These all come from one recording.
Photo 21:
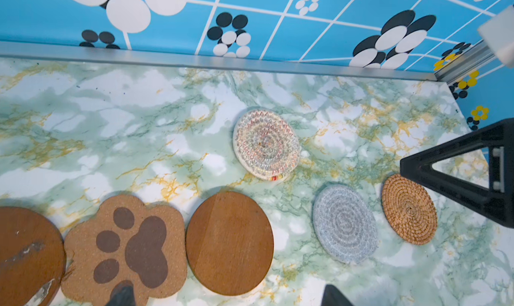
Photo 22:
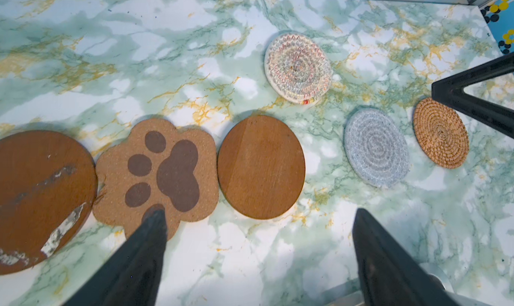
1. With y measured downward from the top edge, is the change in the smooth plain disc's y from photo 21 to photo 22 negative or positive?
negative
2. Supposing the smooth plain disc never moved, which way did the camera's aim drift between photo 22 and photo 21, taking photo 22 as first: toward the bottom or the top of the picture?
the top
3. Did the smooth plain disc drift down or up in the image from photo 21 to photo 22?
up
